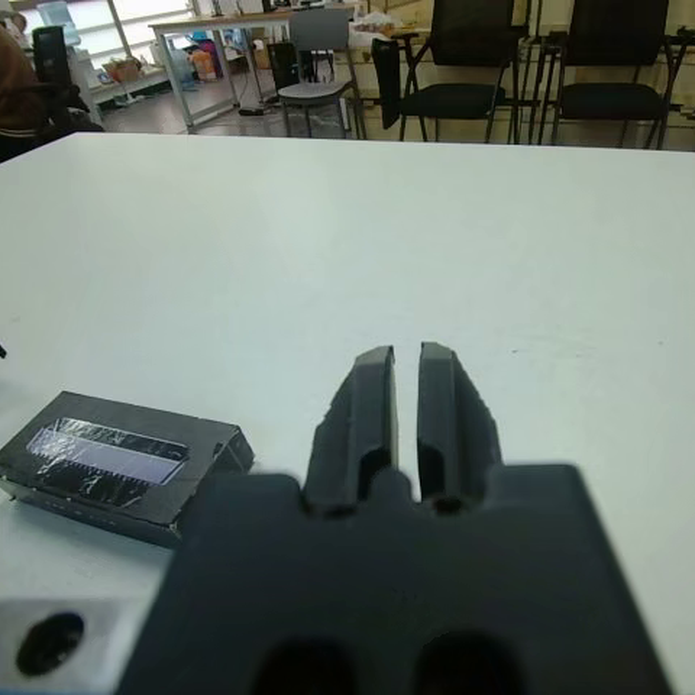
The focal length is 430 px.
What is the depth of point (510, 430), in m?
0.227
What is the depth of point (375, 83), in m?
2.436
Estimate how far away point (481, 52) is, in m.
2.189
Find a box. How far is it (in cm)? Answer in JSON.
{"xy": [116, 466], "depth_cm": 20.2}
